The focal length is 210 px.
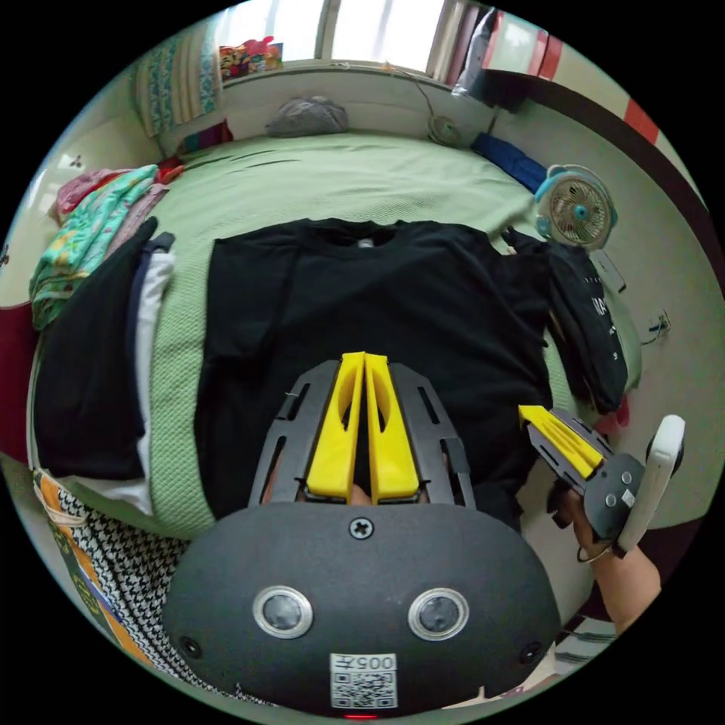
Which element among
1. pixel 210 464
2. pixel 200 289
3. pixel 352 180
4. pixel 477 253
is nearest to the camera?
pixel 210 464

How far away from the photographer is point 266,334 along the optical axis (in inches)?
9.99

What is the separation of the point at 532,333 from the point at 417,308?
220 mm

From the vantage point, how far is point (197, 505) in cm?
19.5

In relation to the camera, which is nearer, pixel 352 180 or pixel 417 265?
pixel 417 265

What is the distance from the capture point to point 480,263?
0.338 metres

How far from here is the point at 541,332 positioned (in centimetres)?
31.5

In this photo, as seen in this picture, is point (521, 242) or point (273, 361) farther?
point (521, 242)

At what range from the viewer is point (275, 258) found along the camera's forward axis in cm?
30.5

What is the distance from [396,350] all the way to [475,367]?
119 mm

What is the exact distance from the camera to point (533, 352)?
0.955ft

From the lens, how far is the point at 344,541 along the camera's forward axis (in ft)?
0.144

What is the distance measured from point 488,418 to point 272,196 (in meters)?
0.647

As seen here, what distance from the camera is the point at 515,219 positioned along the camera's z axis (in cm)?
45.9

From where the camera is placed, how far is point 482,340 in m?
0.294

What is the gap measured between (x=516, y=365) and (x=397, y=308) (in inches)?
8.22

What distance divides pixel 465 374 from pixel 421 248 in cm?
23.8

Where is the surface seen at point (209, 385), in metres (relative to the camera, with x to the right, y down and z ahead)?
(-0.201, 0.023, 0.226)

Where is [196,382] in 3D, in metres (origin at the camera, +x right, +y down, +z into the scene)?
(-0.237, 0.021, 0.239)

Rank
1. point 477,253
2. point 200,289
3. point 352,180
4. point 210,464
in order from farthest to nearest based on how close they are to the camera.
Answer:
point 352,180 > point 477,253 > point 200,289 > point 210,464

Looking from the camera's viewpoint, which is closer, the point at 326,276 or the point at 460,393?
the point at 460,393

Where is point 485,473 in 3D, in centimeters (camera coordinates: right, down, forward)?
(16.5, 14.5, 24.3)

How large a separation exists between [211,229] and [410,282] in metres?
0.447
